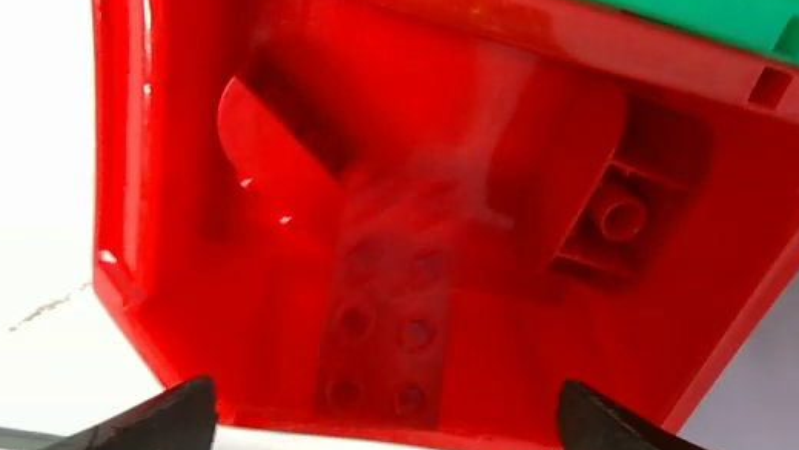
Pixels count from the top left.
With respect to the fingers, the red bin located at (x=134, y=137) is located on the left.
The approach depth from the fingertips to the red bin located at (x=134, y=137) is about 0.051 m.
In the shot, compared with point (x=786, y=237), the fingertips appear lower.
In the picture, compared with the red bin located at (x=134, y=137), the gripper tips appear lower.
